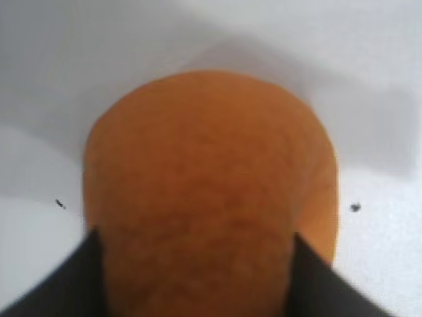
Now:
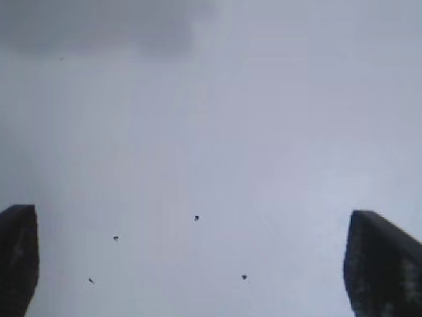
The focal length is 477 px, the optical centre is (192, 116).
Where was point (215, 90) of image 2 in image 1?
out of view
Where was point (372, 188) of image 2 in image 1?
out of view
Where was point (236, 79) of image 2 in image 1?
out of view
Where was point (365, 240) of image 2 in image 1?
on the gripper
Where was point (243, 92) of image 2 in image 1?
out of view
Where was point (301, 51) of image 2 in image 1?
out of view
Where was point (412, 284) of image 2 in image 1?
on the gripper
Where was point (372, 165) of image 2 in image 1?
out of view
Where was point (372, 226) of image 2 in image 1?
on the gripper
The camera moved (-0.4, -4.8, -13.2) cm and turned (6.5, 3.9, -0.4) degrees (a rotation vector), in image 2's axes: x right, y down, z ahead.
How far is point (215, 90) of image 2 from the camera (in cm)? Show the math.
Match in image 1: out of view, so can't triangulate
Estimated depth ≈ 25.7 cm
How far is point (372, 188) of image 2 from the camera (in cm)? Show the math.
Match in image 1: out of view, so can't triangulate
Estimated depth ≈ 26.0 cm
